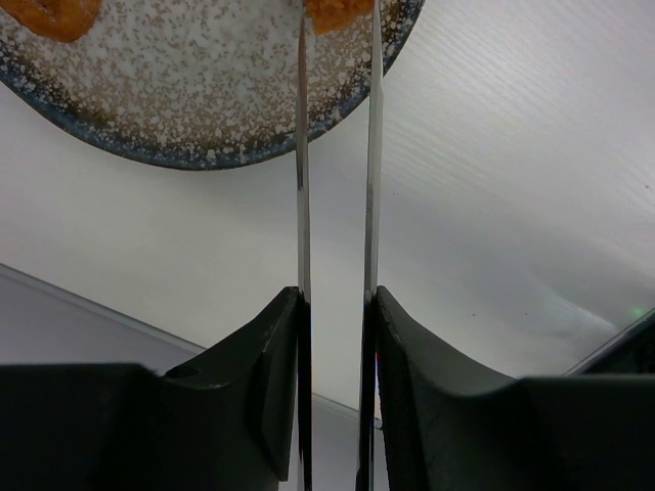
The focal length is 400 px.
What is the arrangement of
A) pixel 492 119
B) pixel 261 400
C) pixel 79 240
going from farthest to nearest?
pixel 79 240 > pixel 492 119 > pixel 261 400

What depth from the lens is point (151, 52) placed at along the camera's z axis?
0.234 metres

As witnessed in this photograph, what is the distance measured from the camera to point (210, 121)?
0.253m

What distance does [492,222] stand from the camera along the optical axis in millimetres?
289

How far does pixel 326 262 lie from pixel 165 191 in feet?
0.433

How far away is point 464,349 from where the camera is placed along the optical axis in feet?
1.181

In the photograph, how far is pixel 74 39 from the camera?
23.0 centimetres

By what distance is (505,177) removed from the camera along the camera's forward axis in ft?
0.883

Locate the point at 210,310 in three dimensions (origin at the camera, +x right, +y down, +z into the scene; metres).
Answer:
(-0.108, 0.057, 0.354)

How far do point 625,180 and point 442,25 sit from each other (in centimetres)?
16.2

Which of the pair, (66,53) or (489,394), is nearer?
(489,394)

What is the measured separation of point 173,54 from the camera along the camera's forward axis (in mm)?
234

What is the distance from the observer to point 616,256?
297mm

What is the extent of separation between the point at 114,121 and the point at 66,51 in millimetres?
45

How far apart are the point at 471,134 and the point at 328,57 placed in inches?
4.02

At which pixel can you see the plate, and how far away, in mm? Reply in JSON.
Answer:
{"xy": [205, 92], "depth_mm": 245}

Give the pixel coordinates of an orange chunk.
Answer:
(339,13)

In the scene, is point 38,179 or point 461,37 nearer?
point 461,37

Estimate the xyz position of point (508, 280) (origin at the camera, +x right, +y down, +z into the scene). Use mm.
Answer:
(139, 27, 315)
